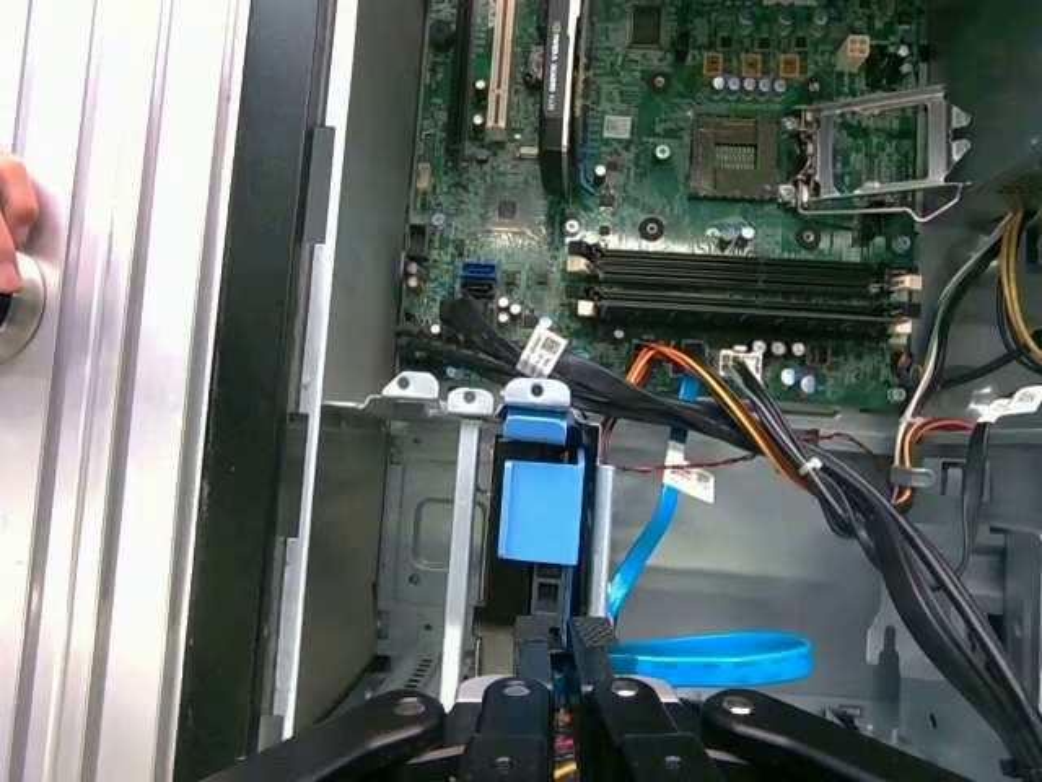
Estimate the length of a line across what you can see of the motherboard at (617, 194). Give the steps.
True span ≈ 23.5 cm
Edge pixels: (415, 186), (914, 206)
Apparent span = √((914 − 415)² + (206 − 186)²) = 499 px
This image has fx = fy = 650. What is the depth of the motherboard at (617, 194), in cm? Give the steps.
Distance = focal length × true span / apparent span = 650 × 23.5 / 499 = 30.6 cm
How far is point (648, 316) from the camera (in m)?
0.30
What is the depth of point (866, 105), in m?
0.29
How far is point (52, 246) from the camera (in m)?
0.36
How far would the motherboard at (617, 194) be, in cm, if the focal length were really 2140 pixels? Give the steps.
Distance = focal length × true span / apparent span = 2140 × 23.5 / 499 = 100.8 cm
